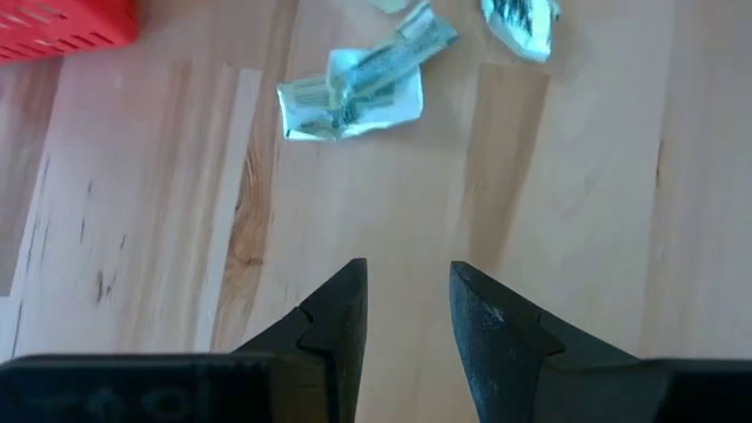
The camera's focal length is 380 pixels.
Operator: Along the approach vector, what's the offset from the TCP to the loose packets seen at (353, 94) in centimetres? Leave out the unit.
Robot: 6.8
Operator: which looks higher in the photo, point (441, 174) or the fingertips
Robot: point (441, 174)
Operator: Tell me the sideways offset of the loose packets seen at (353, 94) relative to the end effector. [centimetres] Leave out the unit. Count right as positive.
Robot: -2.1
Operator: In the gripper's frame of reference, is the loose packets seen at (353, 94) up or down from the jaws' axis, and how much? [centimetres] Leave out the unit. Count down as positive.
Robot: -4.8
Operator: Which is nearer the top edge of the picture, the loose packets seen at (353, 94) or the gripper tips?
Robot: the loose packets seen at (353, 94)
